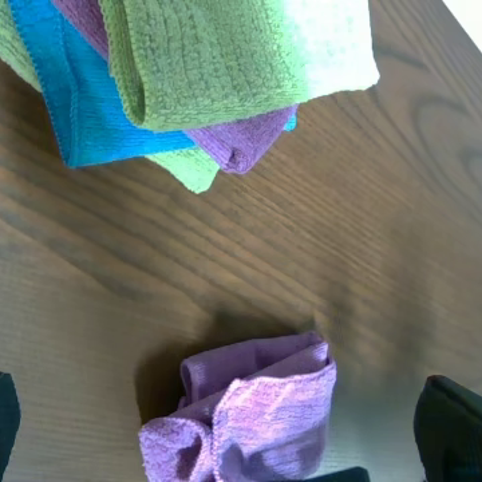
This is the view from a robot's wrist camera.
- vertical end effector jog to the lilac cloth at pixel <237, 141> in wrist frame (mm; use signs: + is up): 22
